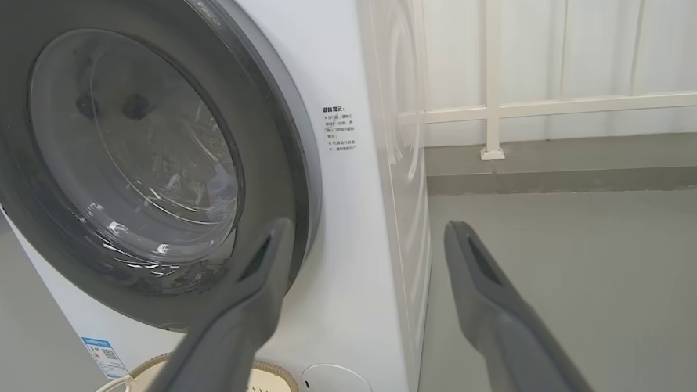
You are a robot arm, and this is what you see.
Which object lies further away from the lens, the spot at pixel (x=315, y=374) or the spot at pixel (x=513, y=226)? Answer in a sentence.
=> That would be the spot at pixel (x=513, y=226).
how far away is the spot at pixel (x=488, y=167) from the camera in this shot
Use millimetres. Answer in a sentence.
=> I'd estimate 1126 mm.
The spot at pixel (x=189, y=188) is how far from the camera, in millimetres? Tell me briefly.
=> Depth: 536 mm.
